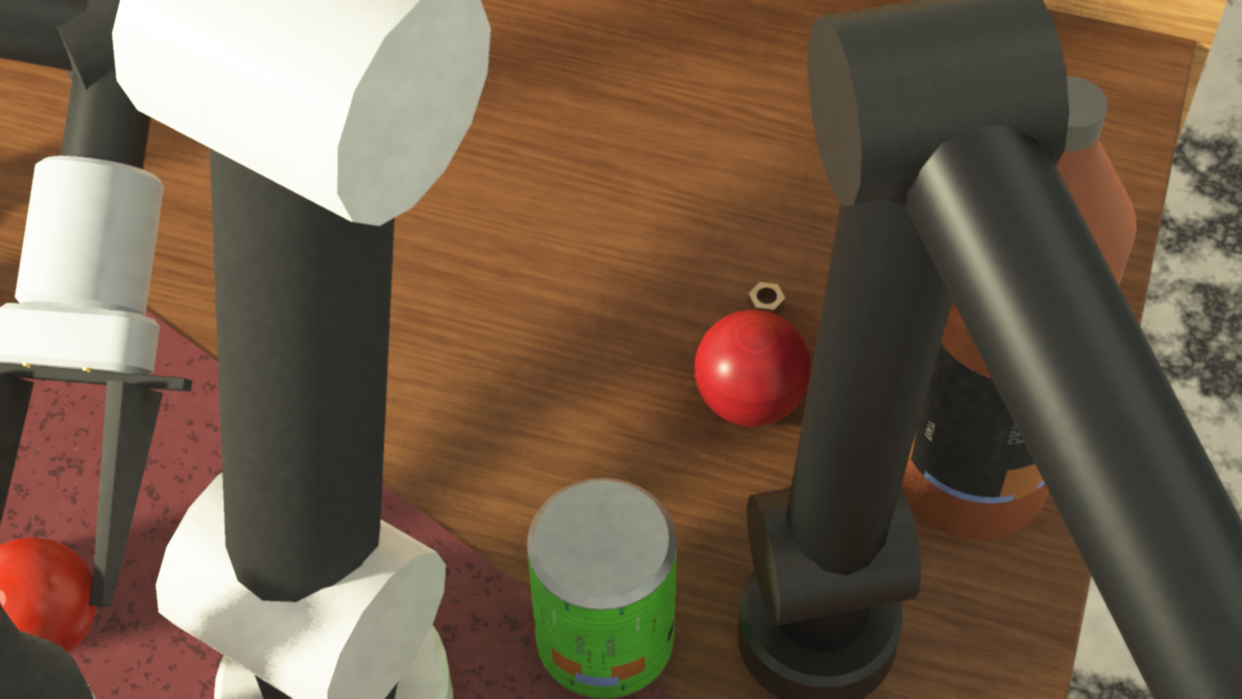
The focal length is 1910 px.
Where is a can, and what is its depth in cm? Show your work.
Position in the image: (603, 586)
Opposite edges: (531, 588), (675, 588)
Size in pixels = 675 - 531 = 144 px
Actual size ~ 7.1 cm
Distance = focal length * actual size / size in pixels = 1910 * 7.1 / 144 = 94.2 cm
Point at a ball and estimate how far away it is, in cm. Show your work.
Position in the image: (752, 368)
Opposite edges: (753, 310), (753, 426)
Size in pixels = 426 - 310 = 116 px
Actual size ~ 6.5 cm
Distance = focal length * actual size / size in pixels = 1910 * 6.5 / 116 = 107.0 cm
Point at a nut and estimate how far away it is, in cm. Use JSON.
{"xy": [767, 293], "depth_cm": 116.2}
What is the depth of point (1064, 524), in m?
1.072
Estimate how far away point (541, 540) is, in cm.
94.1
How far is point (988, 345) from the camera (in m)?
0.626
